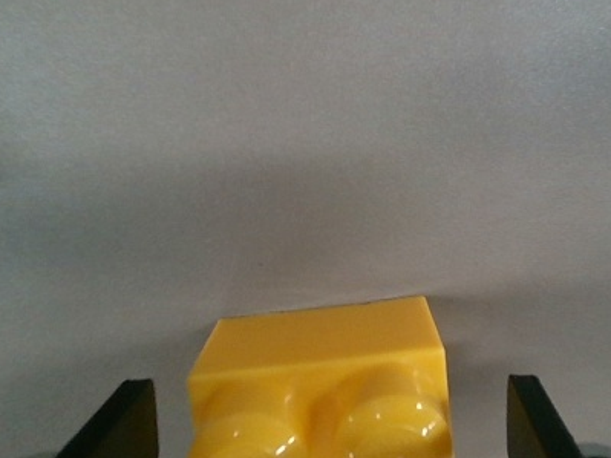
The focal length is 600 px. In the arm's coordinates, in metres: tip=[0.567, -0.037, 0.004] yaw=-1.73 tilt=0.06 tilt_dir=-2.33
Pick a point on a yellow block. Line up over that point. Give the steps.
Yellow block: pixel (322, 412)
Going straight down, the gripper lands at: (335, 388)
Error right in the picture ≈ -0.003 m
Error up in the picture ≈ 0.005 m, after correcting for the viewing angle (in raw pixels, the point is below the landing spot)
Picture right, in the arm's axes = (cos(yaw), sin(yaw)) = (cos(-1.73), sin(-1.73)) = (-0.159, -0.987)
Picture up, in the arm's axes = (-sin(yaw), cos(yaw)) = (0.987, -0.159)
Move = error right × picture right + error up × picture up = -0.003 × (-0.159, -0.987) + 0.005 × (0.987, -0.159) = (0.005, 0.002) m
Goal = tip + move = (0.567, -0.037) + (0.005, 0.002) = (0.572, -0.035) m
Distance to move = √(0.005² + 0.002²) = 0.005 m
Lined up before moving (within 0.02 m)? 0.005 < 0.02, so yes
